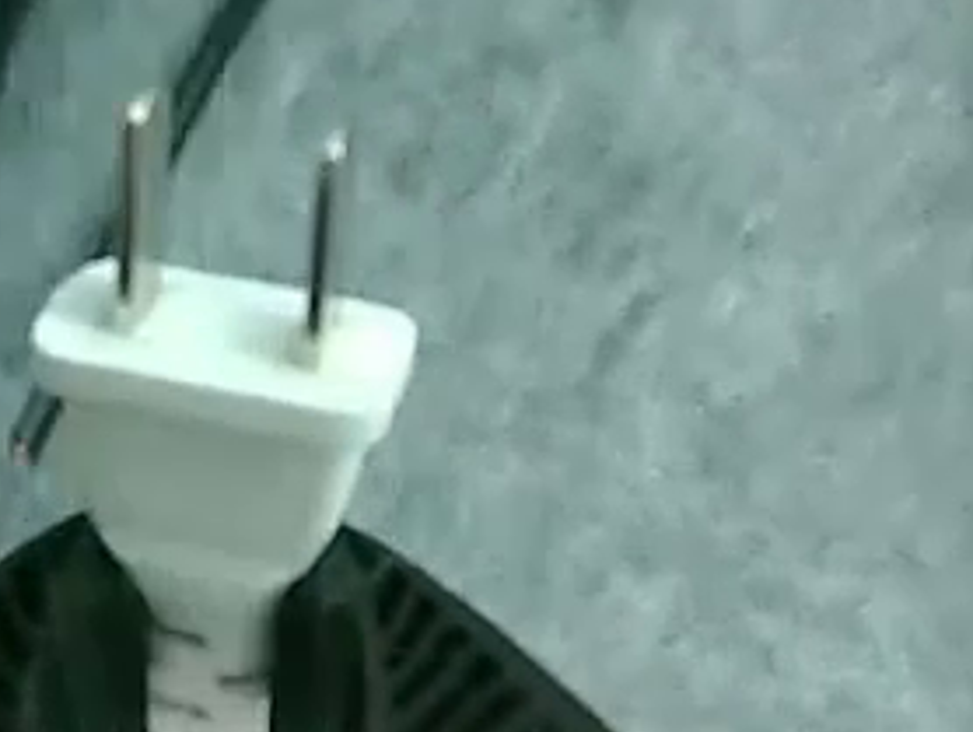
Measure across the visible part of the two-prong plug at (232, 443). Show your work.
Real size: about 2.1 cm
Edge pixels: (38, 368), (351, 489)
Apparent size = sqrt((351 - 38)^2 + (489 - 368)^2) = 336 px
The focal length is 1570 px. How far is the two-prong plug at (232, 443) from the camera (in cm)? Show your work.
Distance = focal length * real size / apparent size = 1570 * 2.1 / 336 = 9.8 cm
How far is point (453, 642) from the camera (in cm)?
11.0
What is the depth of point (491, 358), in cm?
22.7
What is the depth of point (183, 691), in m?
0.120
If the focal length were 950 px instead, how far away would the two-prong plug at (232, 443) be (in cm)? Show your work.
Distance = focal length * real size / apparent size = 950 * 2.1 / 336 = 5.9 cm
